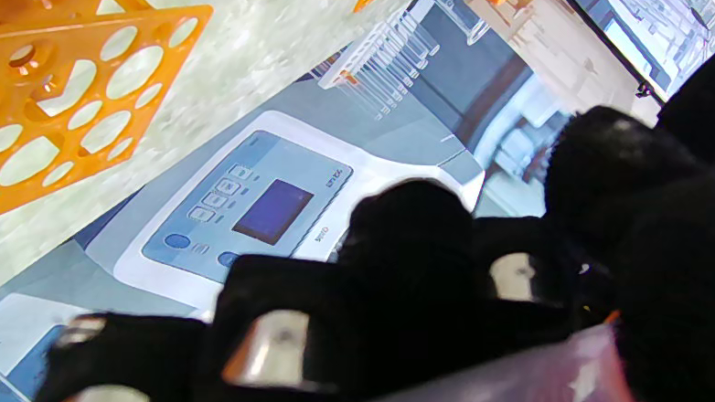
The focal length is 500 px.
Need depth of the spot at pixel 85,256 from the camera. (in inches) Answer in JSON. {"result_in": 23.4}
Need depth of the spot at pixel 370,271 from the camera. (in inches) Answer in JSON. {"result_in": 3.4}
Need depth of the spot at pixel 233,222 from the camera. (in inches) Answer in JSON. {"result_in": 28.6}
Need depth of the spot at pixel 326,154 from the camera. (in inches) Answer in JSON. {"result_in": 35.9}
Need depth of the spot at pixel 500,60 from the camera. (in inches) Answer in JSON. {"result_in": 51.6}
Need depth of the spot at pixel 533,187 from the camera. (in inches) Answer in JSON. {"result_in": 49.4}
